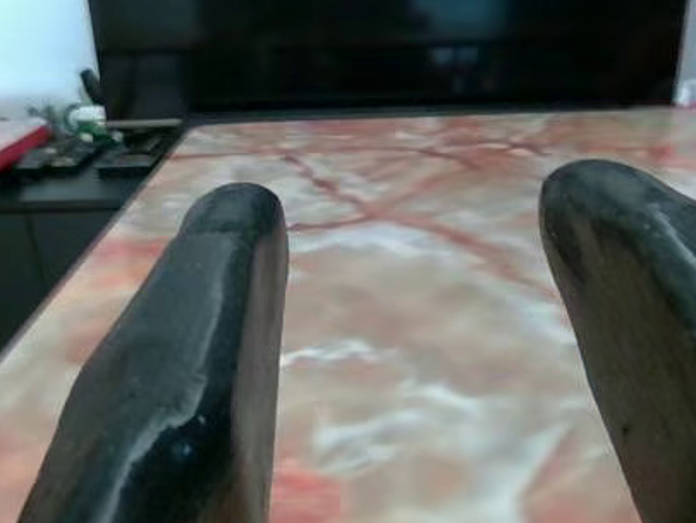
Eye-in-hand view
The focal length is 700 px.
[request] How far is the spot at (x=634, y=241) from where the picture was taken (mm)? Use a full sentence.
[reply] The spot at (x=634, y=241) lies at roughly 74 millimetres from the camera.
[request] Who's closer to the camera, the spot at (x=402, y=446) or the spot at (x=342, y=307)? Use a full sentence.
[reply] Out of the spot at (x=402, y=446) and the spot at (x=342, y=307), closest to the camera is the spot at (x=402, y=446).
[request] Need depth of the spot at (x=593, y=190) from the camera. Give it in mm. Use a full sentence.
[reply] The distance between the lens and the spot at (x=593, y=190) is 87 millimetres.
[request] what is distance of the spot at (x=543, y=475) to the camera
Give it in mm. Use a full sentence.
[reply] The spot at (x=543, y=475) appears at a camera distance of 271 millimetres.
